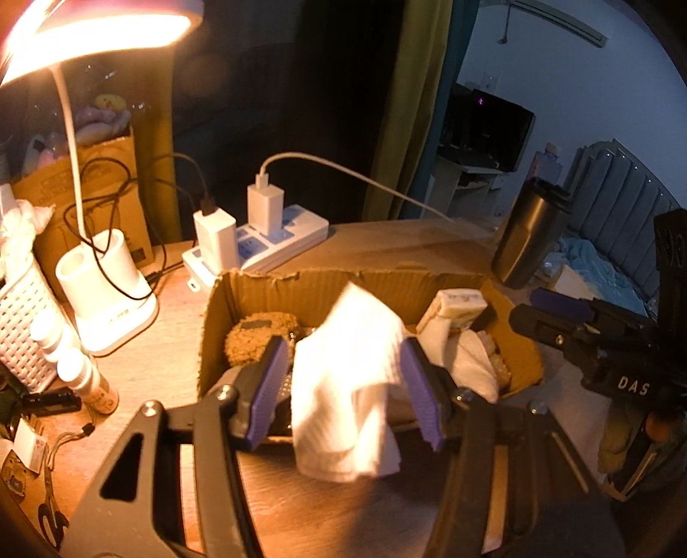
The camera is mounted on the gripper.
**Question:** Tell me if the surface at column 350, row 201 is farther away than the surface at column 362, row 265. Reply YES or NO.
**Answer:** YES

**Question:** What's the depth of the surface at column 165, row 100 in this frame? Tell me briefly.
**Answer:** That's 22.5cm.

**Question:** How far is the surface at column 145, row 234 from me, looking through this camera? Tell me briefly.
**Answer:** Close to 25.0cm.

